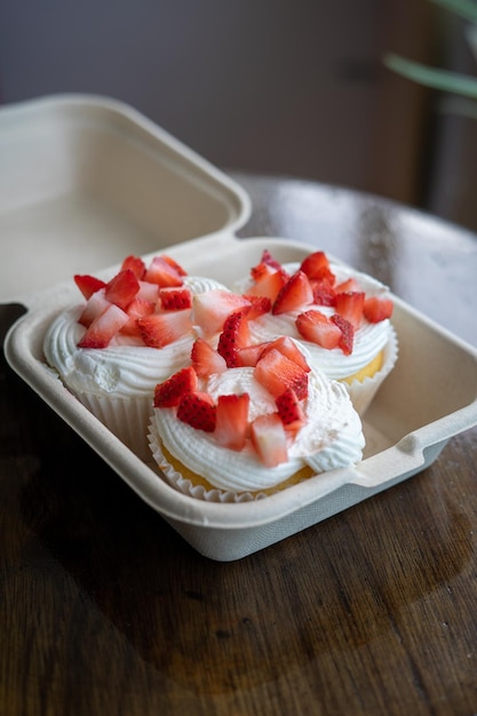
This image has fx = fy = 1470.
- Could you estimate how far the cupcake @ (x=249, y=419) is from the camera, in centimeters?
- approximately 49.4 cm
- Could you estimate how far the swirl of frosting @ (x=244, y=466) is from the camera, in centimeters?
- approximately 48.1 cm
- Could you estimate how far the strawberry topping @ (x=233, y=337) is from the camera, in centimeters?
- approximately 52.6 cm
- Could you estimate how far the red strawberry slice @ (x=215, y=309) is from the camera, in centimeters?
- approximately 54.3 cm
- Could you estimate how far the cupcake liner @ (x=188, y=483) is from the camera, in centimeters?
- approximately 49.2 cm
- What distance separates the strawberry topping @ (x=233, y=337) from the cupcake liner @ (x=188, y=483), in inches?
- approximately 2.4 in
